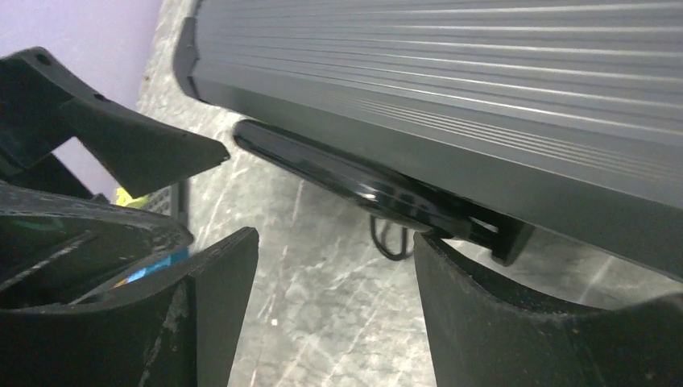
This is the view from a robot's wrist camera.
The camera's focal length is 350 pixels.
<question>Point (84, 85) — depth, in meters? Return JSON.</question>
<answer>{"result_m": 0.209}</answer>
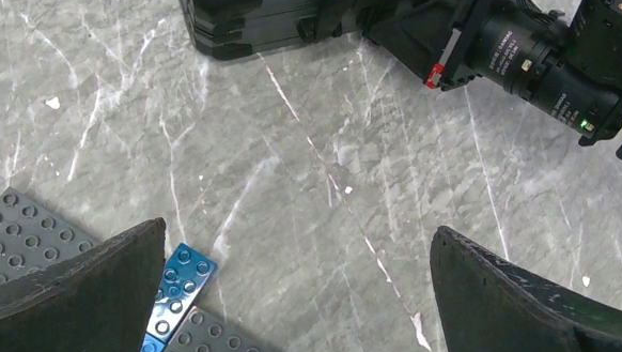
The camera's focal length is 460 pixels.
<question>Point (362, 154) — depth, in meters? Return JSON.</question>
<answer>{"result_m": 0.425}</answer>
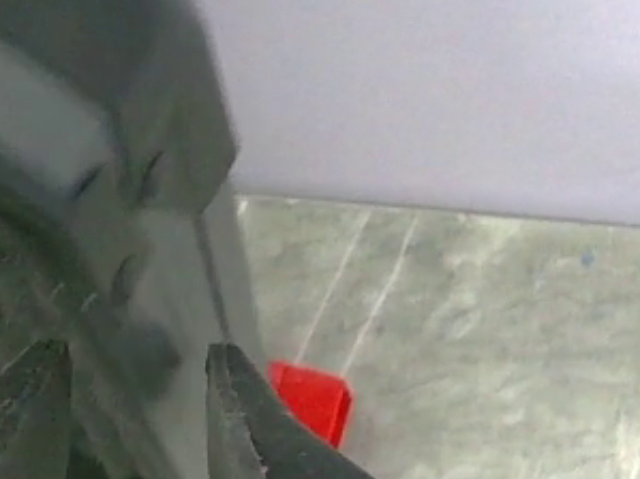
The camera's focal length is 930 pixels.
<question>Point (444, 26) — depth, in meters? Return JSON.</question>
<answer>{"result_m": 0.249}</answer>
